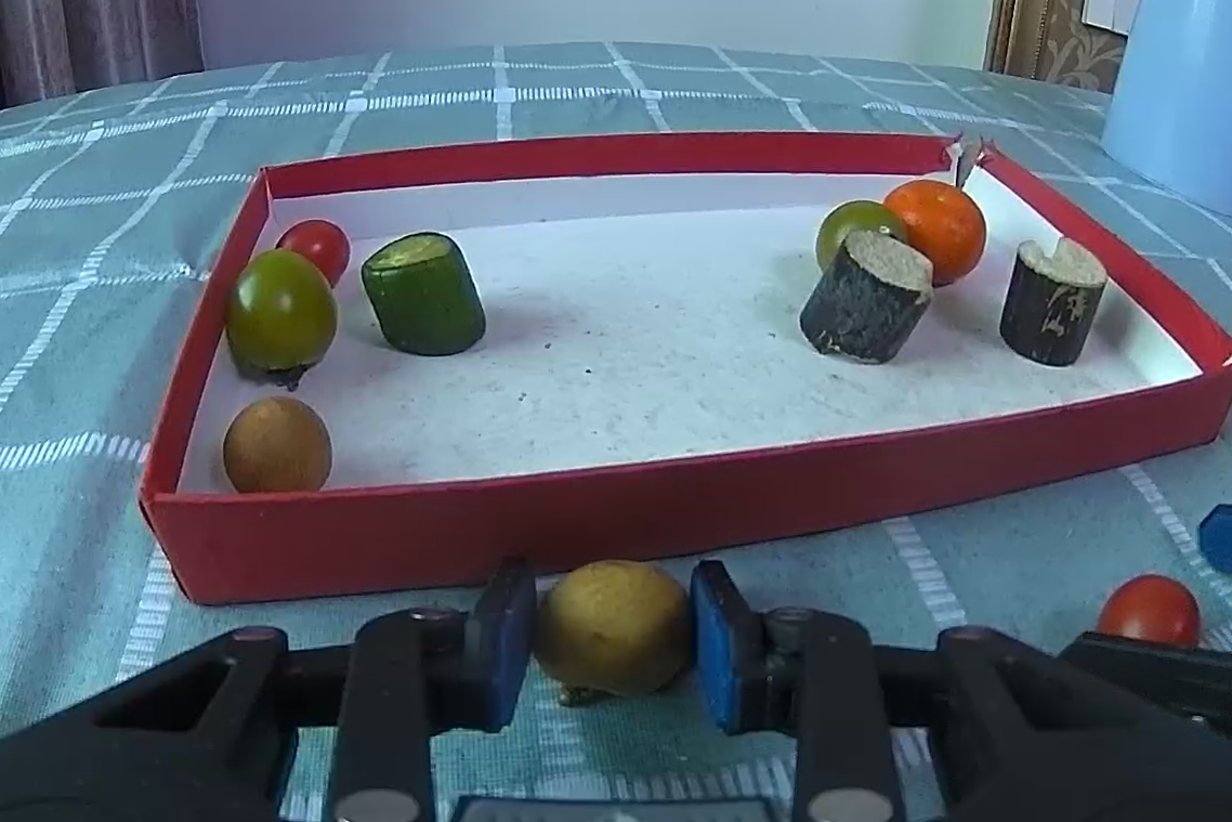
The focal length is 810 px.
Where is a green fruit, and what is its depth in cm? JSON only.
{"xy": [857, 219], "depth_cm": 27.6}
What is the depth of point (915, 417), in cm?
23.3
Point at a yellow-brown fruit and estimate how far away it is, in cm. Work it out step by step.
Location: (614, 638)
Edge pixels: (606, 561), (618, 697)
Size in pixels = √((618 − 606)² + (697 − 561)²) = 137 px
Actual size ≈ 2.5 cm
Distance from the camera = focal length × actual size / size in pixels = 810 × 2.5 / 137 = 14.8 cm
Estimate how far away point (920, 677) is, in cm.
9.0
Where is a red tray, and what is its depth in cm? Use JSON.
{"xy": [693, 506], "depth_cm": 17.3}
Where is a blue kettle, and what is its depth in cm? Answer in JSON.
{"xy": [1207, 46], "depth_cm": 41.1}
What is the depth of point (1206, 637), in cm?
16.0
